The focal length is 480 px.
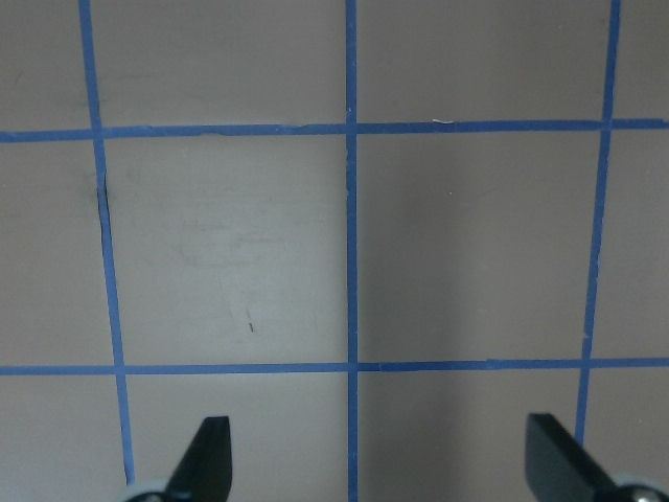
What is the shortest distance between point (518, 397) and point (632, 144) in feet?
0.899

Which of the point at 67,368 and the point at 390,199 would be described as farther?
the point at 67,368

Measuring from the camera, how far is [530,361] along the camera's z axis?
49.7 centimetres

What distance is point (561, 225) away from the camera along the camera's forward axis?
1.547 ft

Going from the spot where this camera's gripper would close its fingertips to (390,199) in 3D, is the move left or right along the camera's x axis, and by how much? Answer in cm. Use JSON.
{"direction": "right", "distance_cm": 3.8}

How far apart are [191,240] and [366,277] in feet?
0.576

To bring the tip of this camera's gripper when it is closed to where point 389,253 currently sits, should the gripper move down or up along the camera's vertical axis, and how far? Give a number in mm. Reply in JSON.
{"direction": "up", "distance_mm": 55}

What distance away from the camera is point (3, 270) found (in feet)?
1.573

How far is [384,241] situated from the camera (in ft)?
1.556

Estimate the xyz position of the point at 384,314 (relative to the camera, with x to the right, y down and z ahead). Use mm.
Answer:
(45, 65, 487)

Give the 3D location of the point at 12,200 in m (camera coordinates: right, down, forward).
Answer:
(-0.317, -0.048, 0.467)

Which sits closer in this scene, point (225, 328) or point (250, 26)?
point (250, 26)

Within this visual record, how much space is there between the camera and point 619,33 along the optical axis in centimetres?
44.0

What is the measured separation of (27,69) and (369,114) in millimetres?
320

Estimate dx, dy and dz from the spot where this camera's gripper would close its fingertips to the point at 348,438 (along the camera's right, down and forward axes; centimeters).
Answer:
(-0.2, 14.1, 35.1)

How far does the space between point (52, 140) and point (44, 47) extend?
8.4 centimetres

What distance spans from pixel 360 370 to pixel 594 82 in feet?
1.171

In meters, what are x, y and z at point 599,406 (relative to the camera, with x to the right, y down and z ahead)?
(0.272, 0.164, 0.505)

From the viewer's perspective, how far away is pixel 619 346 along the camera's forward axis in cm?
49.3

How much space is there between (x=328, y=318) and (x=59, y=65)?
0.348m

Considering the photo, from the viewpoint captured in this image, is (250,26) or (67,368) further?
(67,368)

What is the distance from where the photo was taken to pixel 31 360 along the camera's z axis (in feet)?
1.629

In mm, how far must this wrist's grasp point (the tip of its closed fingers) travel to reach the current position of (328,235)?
322

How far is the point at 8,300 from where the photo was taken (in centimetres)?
48.5

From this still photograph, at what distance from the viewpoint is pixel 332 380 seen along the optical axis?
0.500 meters
